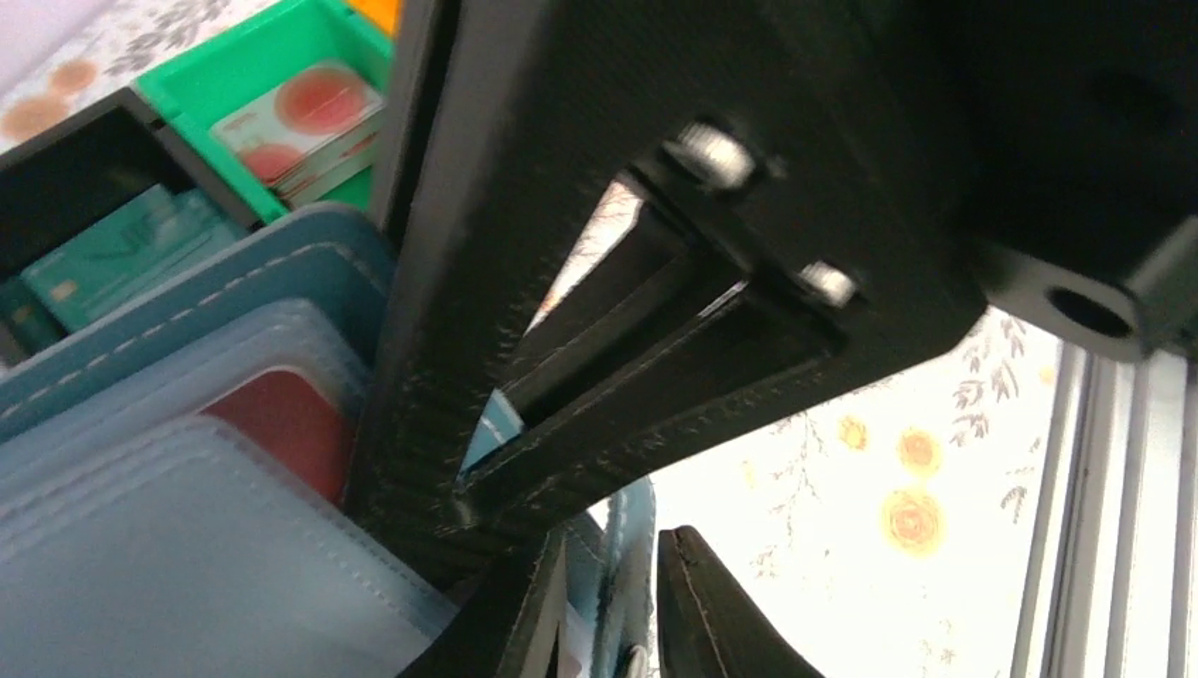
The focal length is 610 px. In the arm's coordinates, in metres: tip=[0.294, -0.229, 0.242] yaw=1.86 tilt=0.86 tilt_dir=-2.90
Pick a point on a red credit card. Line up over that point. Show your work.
Red credit card: at (276, 408)
Where the gripper would land: (613, 558)
Offset right in the image: about -0.037 m
Offset up in the image: about 0.012 m
Image right, in the arm's axes = (cos(yaw), sin(yaw)) = (cos(1.86), sin(1.86)) = (-0.285, 0.958)
Image up, in the arm's axes = (-sin(yaw), cos(yaw)) = (-0.958, -0.285)
Move = offset right * image right + offset up * image up = -0.037 * (-0.285, 0.958) + 0.012 * (-0.958, -0.285) = (-0.001, -0.039) m
Target = tip + move = (0.294, -0.229) + (-0.001, -0.039) = (0.293, -0.268) m
Distance to move = sqrt((-0.001)^2 + (-0.039)^2) = 0.039 m
Lined up to begin with (within 0.02 m)? 0.039 >= 0.02, so no
